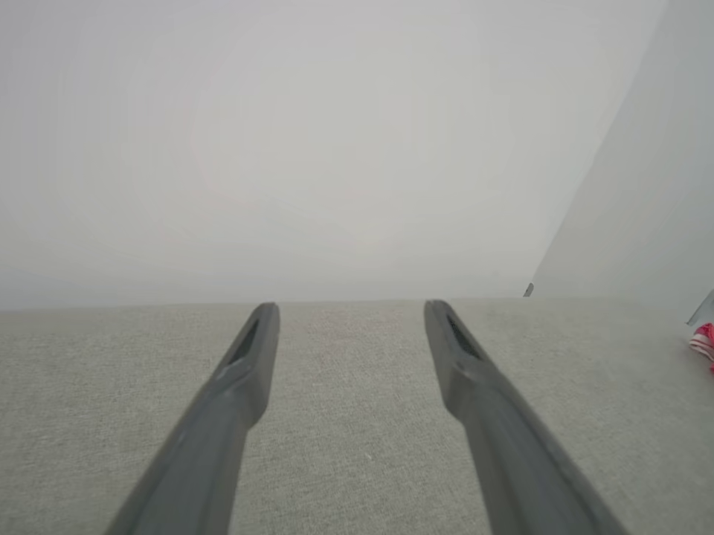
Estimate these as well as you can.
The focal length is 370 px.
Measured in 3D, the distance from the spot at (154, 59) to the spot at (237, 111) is 8.2 cm.
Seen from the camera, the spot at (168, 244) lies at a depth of 40.1 cm.
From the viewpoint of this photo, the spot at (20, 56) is 27.8 cm away.
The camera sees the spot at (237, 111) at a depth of 35.8 cm.
